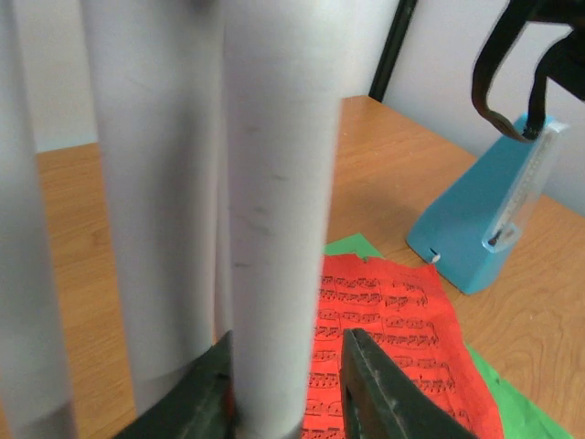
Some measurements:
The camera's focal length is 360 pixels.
**Question:** Would the blue metronome have to move leftward in the picture to reach its centre?
**Answer:** yes

**Question:** Should a centred tool travel away from or towards the right side of the frame to grab the blue metronome?
**Answer:** towards

